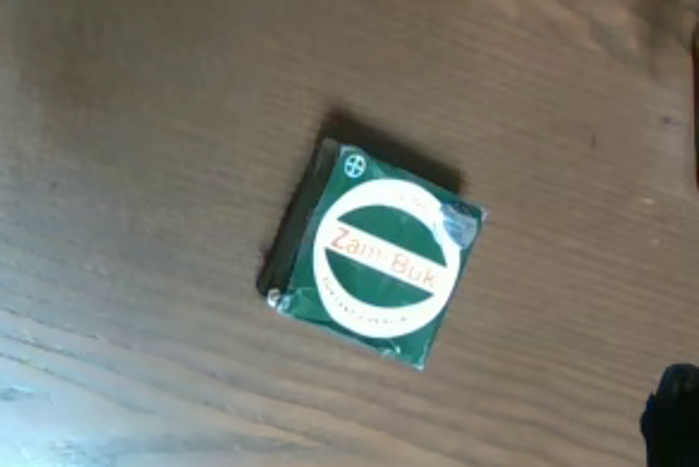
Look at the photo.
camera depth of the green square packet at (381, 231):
0.270 m
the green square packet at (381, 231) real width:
0.065 m
